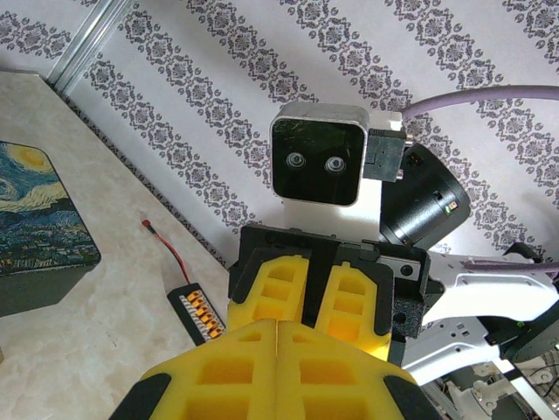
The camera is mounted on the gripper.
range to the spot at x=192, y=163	76.7 cm
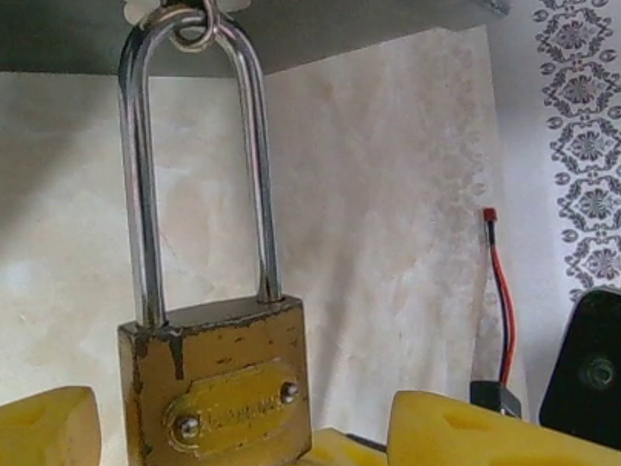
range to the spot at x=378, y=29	16.5 cm
